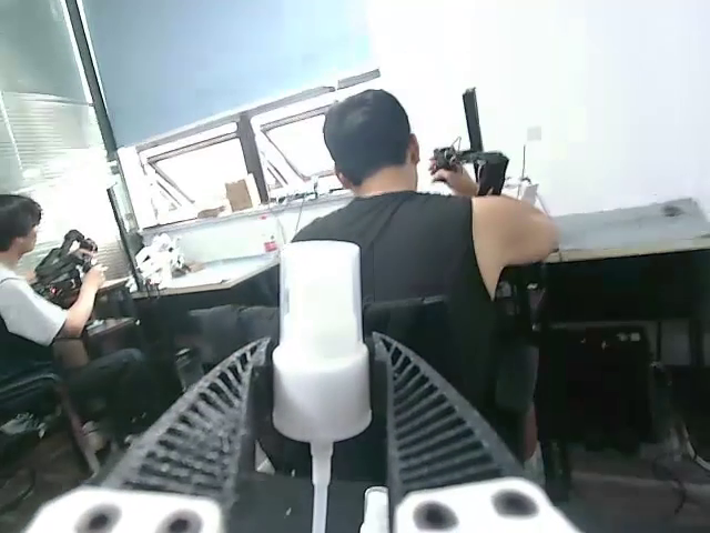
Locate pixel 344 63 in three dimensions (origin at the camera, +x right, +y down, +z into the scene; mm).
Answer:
(-10, -773, 1976)

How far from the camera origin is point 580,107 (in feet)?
5.225

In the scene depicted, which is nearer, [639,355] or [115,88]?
[639,355]

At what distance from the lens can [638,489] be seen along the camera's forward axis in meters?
1.218

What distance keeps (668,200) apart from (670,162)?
111 mm

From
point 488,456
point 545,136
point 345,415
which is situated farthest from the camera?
point 545,136

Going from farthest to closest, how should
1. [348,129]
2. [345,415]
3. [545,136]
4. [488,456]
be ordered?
[545,136] > [348,129] > [345,415] > [488,456]

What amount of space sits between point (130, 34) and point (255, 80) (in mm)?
785

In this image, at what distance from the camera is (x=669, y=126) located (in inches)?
57.80

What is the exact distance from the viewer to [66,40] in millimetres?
2600

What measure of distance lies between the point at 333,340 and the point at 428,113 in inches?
72.50

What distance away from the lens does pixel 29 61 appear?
247.0 centimetres

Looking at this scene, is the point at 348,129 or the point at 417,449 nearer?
the point at 417,449

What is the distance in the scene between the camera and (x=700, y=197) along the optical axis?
1465 mm

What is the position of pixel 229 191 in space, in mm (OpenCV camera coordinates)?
(-598, -354, 2555)

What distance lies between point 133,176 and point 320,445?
2908 mm

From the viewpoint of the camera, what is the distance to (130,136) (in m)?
2.670

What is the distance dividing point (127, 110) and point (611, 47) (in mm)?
2241

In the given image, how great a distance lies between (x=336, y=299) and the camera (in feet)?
0.399

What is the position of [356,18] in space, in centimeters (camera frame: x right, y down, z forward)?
(3.6, -91.3, 190.1)

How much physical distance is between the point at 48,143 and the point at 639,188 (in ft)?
8.542

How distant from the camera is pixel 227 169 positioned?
252.2cm

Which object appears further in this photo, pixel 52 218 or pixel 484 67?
pixel 52 218
